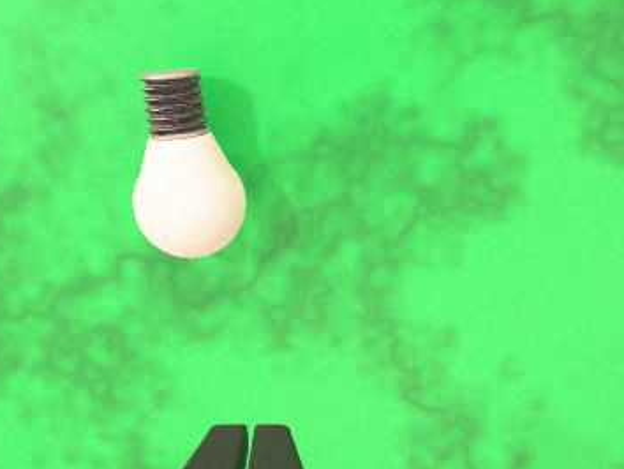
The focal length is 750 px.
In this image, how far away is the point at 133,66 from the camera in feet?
0.510

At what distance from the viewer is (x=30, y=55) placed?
0.155m

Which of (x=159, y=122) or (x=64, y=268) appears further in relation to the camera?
(x=64, y=268)

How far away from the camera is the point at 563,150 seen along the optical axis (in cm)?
15.8

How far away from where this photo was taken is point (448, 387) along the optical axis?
0.577 feet

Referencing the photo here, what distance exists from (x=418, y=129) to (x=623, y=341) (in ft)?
0.230

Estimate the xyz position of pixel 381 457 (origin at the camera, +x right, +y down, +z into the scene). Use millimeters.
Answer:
(17, 55, 182)

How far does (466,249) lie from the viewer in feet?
0.542

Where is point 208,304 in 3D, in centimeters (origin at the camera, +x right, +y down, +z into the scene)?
(-2.3, 1.6, 17.1)

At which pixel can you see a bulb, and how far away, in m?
(184, 171), 0.142 m

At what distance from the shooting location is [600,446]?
0.180 m

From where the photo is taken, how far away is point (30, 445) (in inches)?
7.24

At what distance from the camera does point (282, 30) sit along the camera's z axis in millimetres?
152

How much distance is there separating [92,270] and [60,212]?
15 mm

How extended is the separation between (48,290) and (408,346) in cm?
8.3

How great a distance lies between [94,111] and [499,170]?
0.086m
